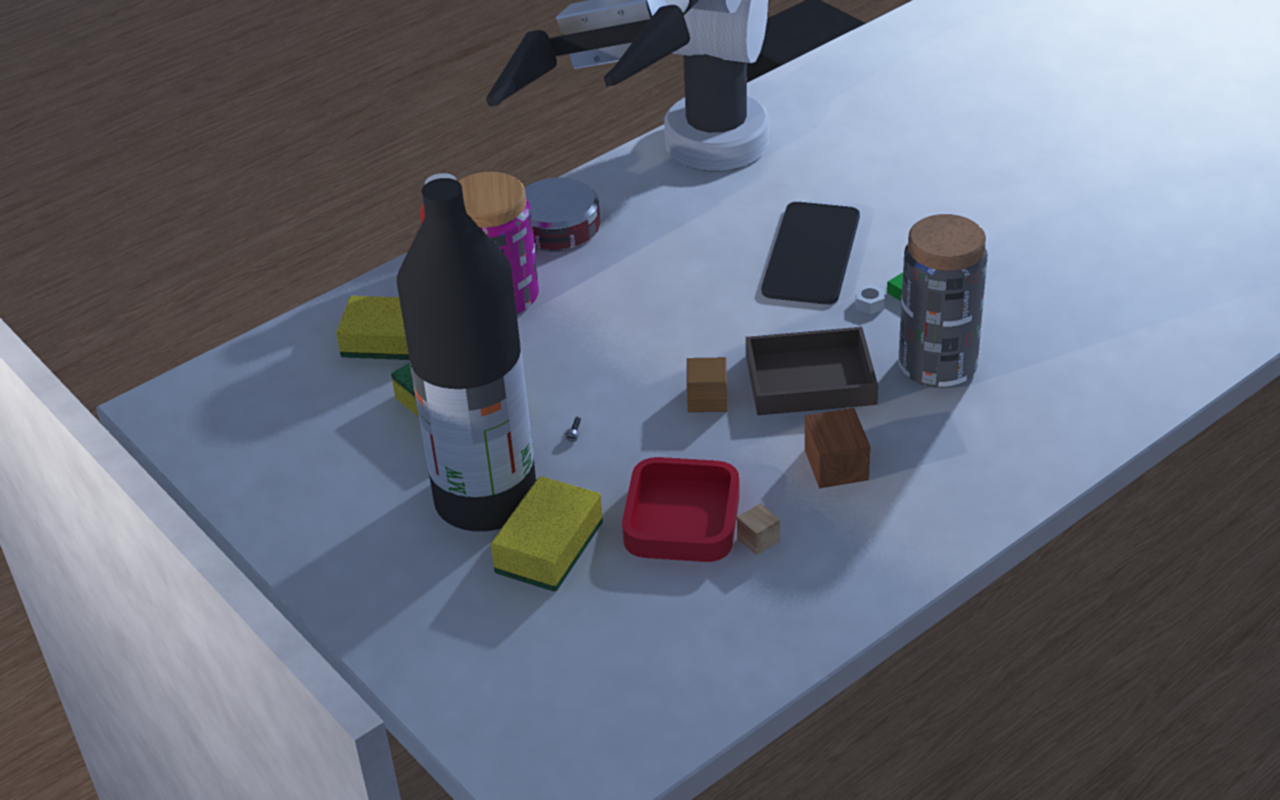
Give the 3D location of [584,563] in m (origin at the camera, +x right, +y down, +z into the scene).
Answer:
(-0.045, 0.132, 1.505)

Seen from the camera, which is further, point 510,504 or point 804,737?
point 804,737

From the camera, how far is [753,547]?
1.501 m

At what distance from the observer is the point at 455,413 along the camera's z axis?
1454 mm

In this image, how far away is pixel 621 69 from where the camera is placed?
1399 mm

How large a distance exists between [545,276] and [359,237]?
151.1cm

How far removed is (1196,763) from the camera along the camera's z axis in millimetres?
2312

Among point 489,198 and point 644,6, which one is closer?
point 644,6

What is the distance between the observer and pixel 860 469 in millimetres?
1552

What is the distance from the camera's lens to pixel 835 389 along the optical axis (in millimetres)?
1618

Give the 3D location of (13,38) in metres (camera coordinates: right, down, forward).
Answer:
(-1.291, -0.745, 3.839)

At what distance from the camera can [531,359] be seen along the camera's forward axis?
170.4 centimetres

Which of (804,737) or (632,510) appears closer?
(632,510)

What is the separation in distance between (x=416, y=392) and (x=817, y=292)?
44.8 cm

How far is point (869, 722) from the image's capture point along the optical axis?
7.827ft

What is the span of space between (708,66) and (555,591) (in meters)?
0.630

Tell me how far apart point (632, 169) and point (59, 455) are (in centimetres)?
78.0
